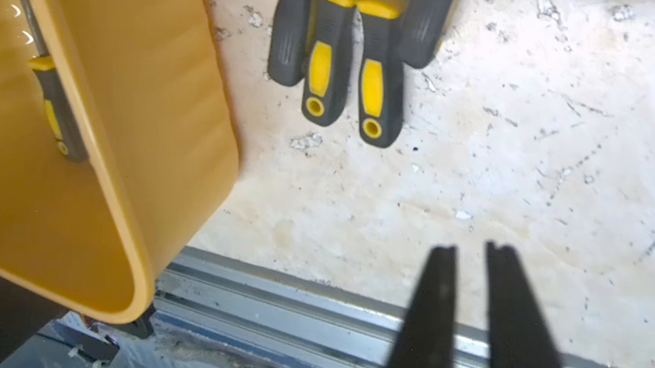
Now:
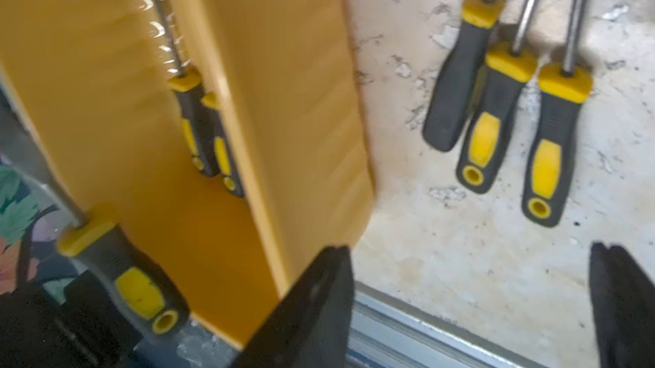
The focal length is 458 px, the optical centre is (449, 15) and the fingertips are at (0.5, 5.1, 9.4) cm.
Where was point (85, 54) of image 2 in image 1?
out of view
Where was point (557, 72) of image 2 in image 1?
out of view
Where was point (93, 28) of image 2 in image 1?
out of view
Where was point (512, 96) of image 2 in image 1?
[341, 24]
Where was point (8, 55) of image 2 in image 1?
out of view
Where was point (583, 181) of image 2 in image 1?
[414, 104]
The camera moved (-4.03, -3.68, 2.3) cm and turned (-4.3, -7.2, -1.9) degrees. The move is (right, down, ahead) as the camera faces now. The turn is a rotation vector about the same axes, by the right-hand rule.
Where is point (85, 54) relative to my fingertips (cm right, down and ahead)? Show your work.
Same point in image 1: out of view, so can't triangulate
Estimated depth ≈ 22.5 cm
Right of the camera ≈ -18.0 cm
Down from the camera ≈ 1.8 cm
Offset = (right, down, depth) - fingertips = (-18.0, 1.8, 22.5) - (0.5, 5.1, 9.4) = (-18.5, -3.3, 13.1) cm
Is that point where the fingertips would close? no
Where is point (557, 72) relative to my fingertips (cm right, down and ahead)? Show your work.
Same point in image 1: out of view, so can't triangulate
Estimated depth ≈ 14.6 cm
Right of the camera = (x - centre x) × depth / focal length = (557 - 449) × 14.6 / 458 = 3.4 cm
Down from the camera = (y - centre y) × depth / focal length = (72 - 15) × 14.6 / 458 = 1.8 cm
Offset = (right, down, depth) - fingertips = (3.4, 1.8, 14.6) - (0.5, 5.1, 9.4) = (2.9, -3.3, 5.2) cm
Is that point where the fingertips would close? no
